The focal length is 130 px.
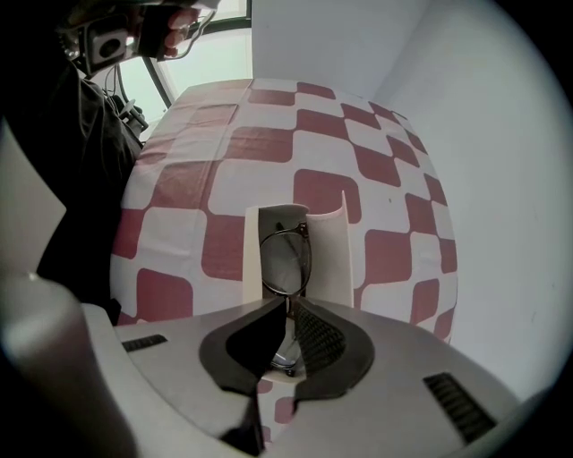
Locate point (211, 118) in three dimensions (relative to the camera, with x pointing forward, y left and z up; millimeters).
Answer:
(163, 123, 179)

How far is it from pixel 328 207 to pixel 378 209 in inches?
2.88

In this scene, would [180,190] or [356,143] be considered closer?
[180,190]

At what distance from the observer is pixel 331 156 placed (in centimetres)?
16.7

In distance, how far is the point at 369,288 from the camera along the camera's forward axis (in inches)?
5.26

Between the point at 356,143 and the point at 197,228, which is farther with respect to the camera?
the point at 356,143

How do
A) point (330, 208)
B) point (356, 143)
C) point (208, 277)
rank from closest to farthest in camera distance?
point (208, 277) → point (330, 208) → point (356, 143)

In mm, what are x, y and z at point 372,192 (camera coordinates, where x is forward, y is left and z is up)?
(161, -113, 49)

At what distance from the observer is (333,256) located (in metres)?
0.120

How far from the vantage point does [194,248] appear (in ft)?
0.402

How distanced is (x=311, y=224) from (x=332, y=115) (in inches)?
8.38

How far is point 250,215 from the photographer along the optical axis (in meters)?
0.121

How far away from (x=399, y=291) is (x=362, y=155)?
0.658 feet

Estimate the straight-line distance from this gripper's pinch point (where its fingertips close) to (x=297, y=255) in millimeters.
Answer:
42

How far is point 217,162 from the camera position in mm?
146

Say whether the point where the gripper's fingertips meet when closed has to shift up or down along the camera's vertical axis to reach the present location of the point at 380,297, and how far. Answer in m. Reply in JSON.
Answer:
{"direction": "down", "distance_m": 0.028}

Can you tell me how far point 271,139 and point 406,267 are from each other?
0.824 feet

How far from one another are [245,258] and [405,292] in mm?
203

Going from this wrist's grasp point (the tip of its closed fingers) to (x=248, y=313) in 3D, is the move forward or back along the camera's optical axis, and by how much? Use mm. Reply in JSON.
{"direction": "back", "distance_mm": 33}

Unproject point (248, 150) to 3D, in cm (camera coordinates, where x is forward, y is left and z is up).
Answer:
(15.4, 5.1, 10.1)

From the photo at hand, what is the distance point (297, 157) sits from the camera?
6.28 inches

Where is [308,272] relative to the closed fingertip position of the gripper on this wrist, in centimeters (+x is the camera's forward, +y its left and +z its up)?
(2.5, -2.7, 1.0)

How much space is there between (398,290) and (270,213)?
0.186 m

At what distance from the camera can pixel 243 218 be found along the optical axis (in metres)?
0.135

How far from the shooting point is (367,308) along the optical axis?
0.128m

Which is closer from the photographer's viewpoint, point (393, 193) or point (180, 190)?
point (180, 190)

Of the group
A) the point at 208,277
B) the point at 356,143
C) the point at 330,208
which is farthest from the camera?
the point at 356,143
